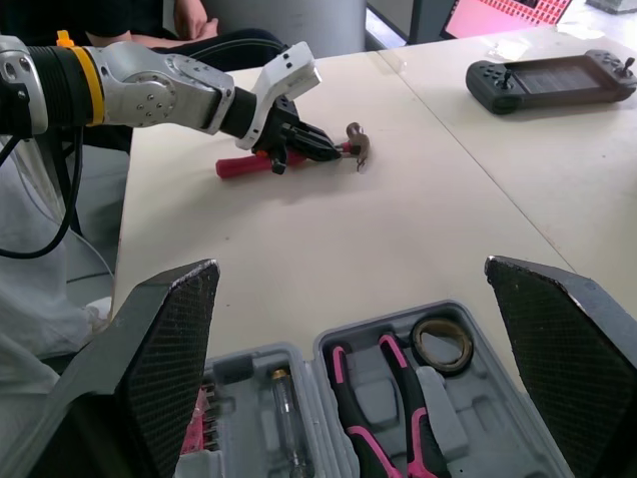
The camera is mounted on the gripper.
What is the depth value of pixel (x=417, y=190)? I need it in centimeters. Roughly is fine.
About 42 cm.
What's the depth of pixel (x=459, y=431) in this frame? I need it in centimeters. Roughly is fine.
Looks like 24 cm.
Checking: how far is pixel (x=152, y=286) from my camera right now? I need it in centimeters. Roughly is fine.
That's 8 cm.
